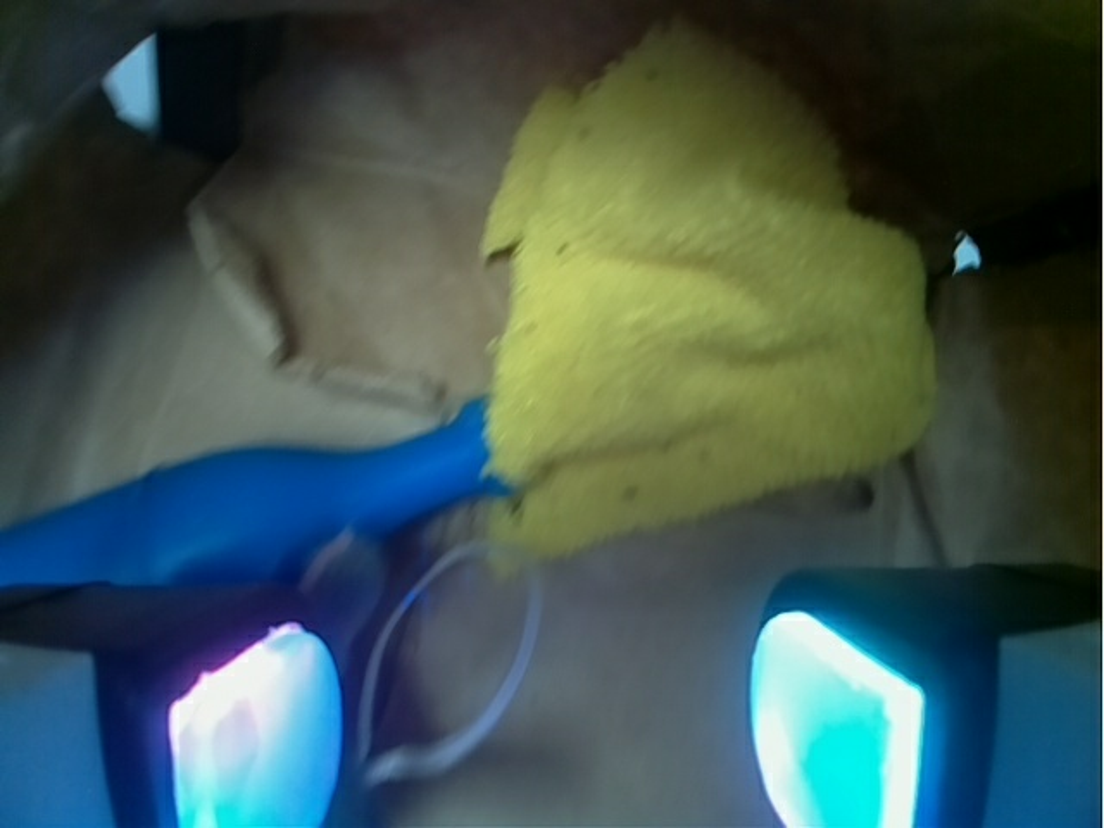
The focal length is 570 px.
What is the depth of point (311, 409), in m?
0.11
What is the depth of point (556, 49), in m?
0.11
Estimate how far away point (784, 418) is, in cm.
9.0
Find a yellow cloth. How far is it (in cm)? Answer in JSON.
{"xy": [715, 344], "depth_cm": 8.6}
